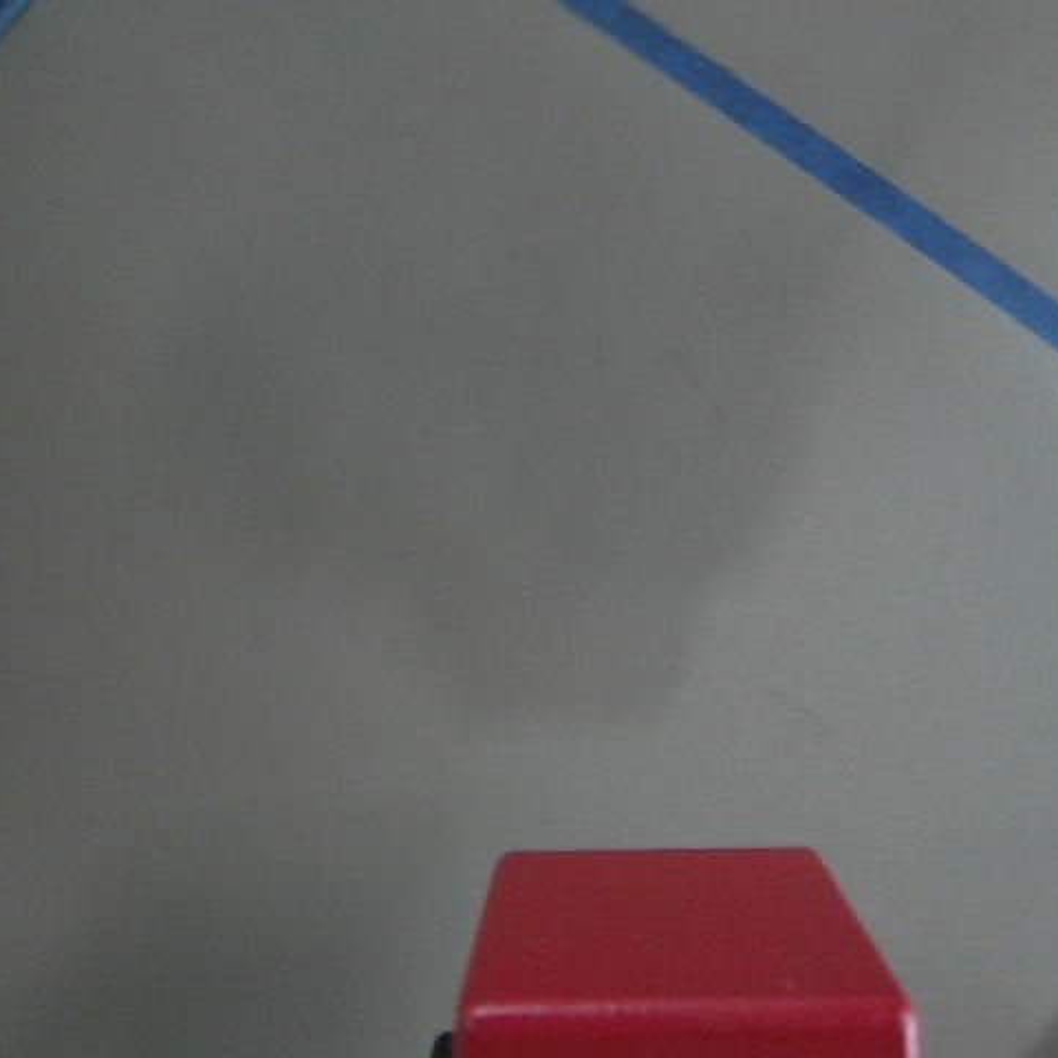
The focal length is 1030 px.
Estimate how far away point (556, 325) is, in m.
0.256
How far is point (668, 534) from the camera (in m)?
0.256
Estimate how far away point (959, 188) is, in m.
0.260
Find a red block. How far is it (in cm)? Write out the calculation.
Pixel: (660, 953)
Opposite edges: (474, 953), (878, 953)
Apparent size = 878 - 474 = 404 px
Real size ≈ 4.7 cm
Depth = focal length · real size / apparent size = 1030 · 4.7 / 404 = 12.0 cm
